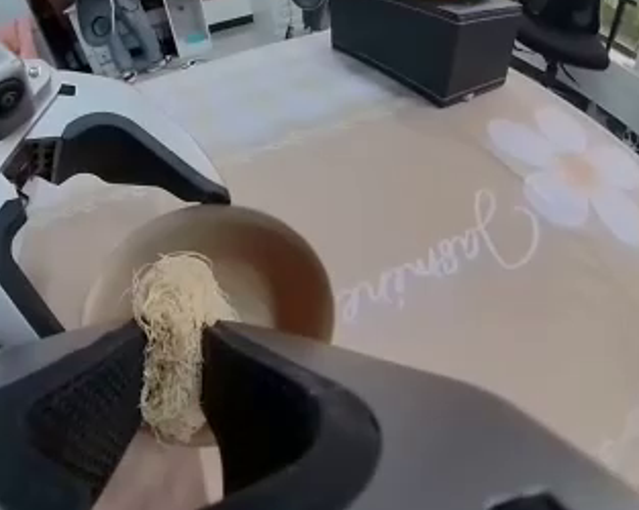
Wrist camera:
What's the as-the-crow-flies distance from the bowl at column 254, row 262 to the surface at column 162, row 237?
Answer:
5.2 centimeters
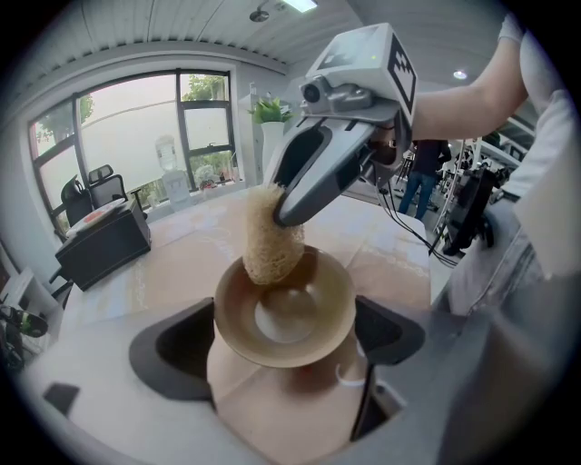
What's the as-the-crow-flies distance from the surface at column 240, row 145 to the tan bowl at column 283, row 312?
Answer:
272.7 centimeters
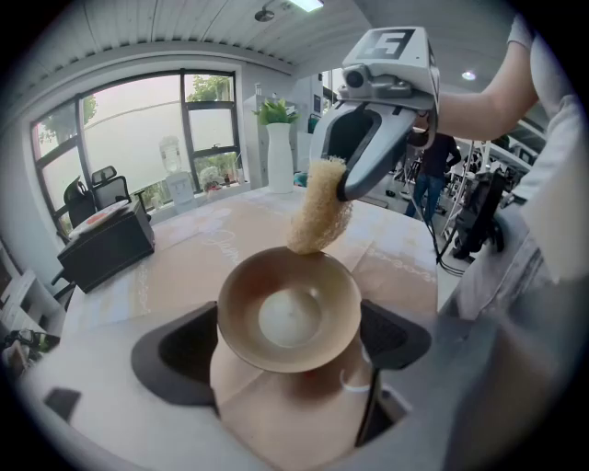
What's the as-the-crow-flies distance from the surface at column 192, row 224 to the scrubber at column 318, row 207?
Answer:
32.9 centimeters
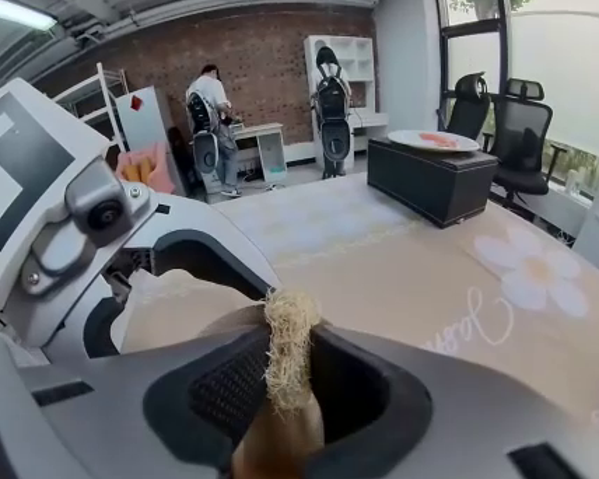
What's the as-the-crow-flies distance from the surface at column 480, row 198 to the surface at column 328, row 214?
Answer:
24.4 centimeters
